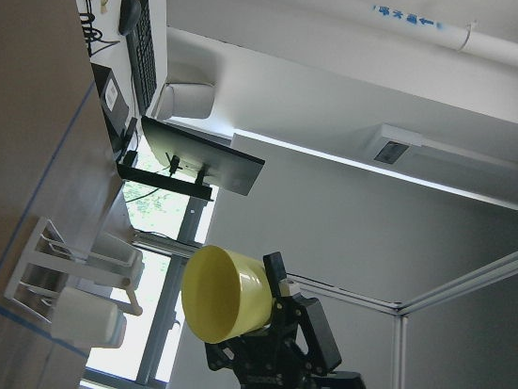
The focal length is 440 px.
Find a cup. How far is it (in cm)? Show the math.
Pixel: (227, 294)
Edges: (210, 245), (238, 335)
Apparent size = √((238 − 210)² + (335 − 245)²) = 94 px
Real size ≈ 9.0 cm
Depth = focal length × real size ÷ apparent size = 440 × 9.0 ÷ 94 = 42.1 cm
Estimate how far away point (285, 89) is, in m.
2.55
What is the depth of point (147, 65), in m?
1.41
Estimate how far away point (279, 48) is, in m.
2.36
